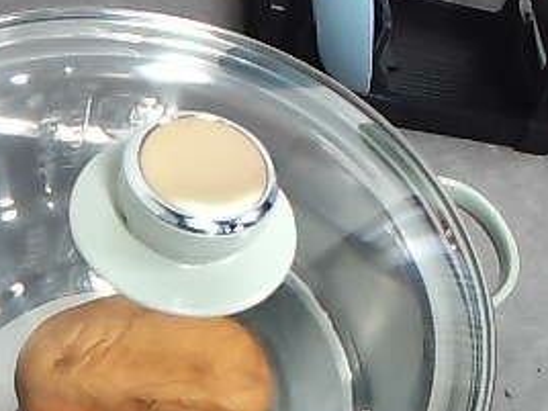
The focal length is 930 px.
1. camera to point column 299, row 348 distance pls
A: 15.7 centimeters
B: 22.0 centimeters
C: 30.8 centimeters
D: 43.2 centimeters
D
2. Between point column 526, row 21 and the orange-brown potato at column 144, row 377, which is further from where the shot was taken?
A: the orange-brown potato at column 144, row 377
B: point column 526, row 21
B
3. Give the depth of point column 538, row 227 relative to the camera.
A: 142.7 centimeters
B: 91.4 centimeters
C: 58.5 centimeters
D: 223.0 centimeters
C
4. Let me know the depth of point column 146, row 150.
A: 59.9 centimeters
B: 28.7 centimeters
B
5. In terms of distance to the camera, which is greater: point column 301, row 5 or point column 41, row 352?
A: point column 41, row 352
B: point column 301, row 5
B
